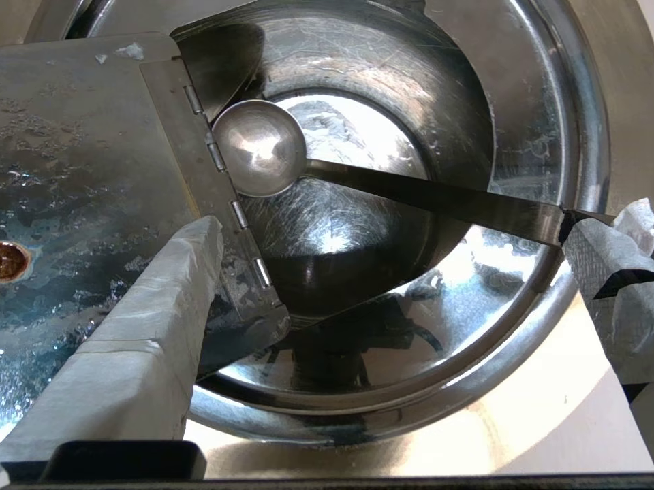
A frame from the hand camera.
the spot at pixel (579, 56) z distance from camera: 7 inches.
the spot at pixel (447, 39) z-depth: 7 inches.
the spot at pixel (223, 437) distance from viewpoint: 7 inches.
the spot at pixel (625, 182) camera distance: 7 inches.
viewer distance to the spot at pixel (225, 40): 8 inches.
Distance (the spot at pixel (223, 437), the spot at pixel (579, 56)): 9 inches.
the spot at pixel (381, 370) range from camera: 8 inches.
